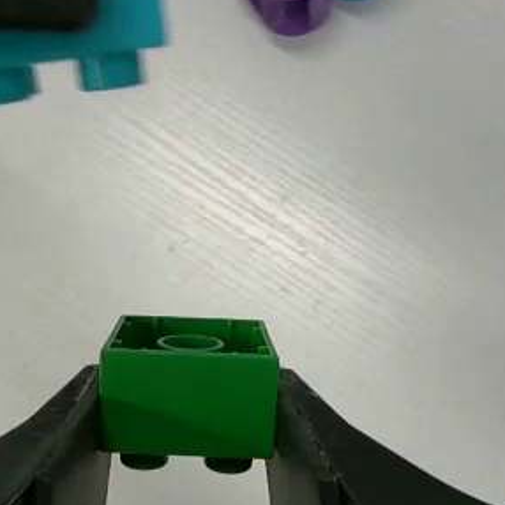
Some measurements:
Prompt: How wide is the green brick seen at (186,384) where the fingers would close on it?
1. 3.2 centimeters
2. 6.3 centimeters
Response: 1. 3.2 centimeters

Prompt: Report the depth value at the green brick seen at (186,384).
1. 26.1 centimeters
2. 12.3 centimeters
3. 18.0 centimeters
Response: 2. 12.3 centimeters

